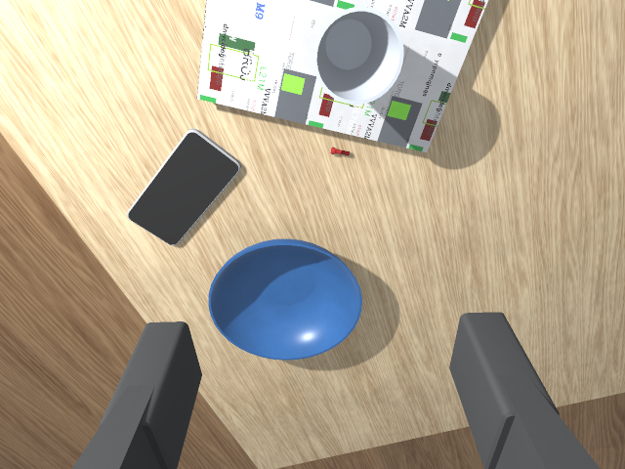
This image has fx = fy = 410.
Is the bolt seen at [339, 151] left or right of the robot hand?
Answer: Right, I think.
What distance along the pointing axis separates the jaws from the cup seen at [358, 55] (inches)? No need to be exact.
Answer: Approximately 14 in.
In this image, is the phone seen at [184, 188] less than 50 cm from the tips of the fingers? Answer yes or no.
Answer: Yes.
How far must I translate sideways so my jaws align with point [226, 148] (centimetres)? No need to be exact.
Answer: Estimate: 10 cm to the left.
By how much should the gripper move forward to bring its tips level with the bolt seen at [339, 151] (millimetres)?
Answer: About 360 mm along the axis.
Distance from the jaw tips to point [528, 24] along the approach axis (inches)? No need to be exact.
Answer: Estimated 15 in.
